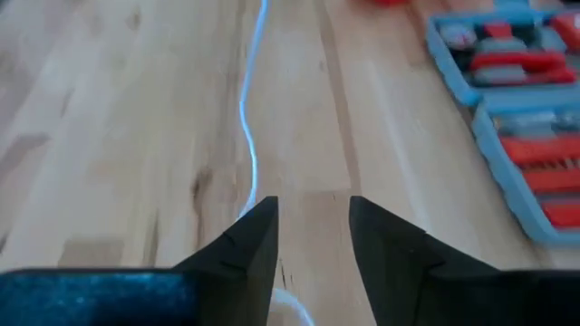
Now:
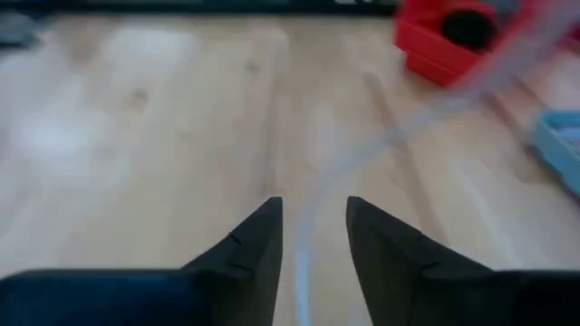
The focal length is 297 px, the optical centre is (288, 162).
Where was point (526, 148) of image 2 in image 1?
[423, 42]
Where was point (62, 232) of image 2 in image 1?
[104, 111]
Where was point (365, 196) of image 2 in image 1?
[299, 80]
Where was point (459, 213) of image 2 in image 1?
[359, 88]
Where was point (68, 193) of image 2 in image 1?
[101, 90]
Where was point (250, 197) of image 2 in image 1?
[221, 85]
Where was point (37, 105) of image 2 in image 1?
[59, 32]
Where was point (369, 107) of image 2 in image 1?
[311, 20]
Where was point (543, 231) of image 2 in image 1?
[410, 95]
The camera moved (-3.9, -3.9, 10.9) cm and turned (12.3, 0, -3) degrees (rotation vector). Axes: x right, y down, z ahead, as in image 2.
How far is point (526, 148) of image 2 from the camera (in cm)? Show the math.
In image 1: (423, 42)
Lens distortion: small
With the camera's turn undone = (423, 42) rotated by (-12.3, 0, 3) degrees = (419, 118)
Shift in x = 419 - 526 = -107 px
Pixels from centre = 419 - 288 = 131 px
Depth = (focal length × move right - pixels from centre × move ahead) / shift = (297 × (-3.9) - 131 × 10.9) / (-107) = (-1158.3 - 1427.9) / (-107) = -2586.2 / (-107) = 24.2 cm
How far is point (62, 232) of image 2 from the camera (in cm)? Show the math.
In image 1: (104, 111)
Lens distortion: small
With the camera's turn undone = (104, 111) rotated by (-12.3, 0, 3) degrees = (108, 166)
Shift in y = 166 - 232 = -66 px
Pixels from centre = 166 - 162 = 4 px
Depth = (focal length × move down - pixels from centre × move ahead) / shift = (297 × (-3.9) - 4 × 10.9) / (-66) = (-1158.3 - 43.6) / (-66) = -1201.9 / (-66) = 18.2 cm
